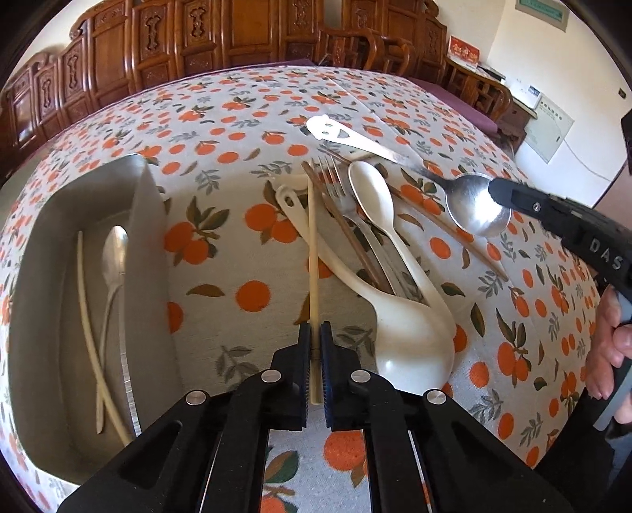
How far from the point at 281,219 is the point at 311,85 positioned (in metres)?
0.360

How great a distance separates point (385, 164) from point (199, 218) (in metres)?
0.189

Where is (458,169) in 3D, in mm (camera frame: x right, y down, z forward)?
(187, -130, 259)

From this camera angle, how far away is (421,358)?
0.110m

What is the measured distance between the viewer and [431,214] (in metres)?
0.201

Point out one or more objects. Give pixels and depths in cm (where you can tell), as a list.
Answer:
- metal fork (336,185): 20.3 cm
- cream chopstick (85,311)
- grey tray (152,252): 12.4 cm
- metal spoon (112,257): 12.6 cm

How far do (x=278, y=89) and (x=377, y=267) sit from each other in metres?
0.369

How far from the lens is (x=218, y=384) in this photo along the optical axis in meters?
0.116

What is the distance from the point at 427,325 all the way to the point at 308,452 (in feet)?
0.307

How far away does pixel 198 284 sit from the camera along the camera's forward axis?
14.4cm

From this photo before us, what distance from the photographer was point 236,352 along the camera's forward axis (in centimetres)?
12.6

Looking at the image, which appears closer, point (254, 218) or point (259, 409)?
point (259, 409)

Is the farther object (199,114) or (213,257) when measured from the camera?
(199,114)

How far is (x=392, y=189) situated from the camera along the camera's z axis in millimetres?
206

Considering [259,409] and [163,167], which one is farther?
[163,167]

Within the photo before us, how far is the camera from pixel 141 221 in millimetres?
112

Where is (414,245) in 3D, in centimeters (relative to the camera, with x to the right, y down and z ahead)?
(7.7, -1.8, 18.0)

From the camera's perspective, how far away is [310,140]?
24.2 centimetres
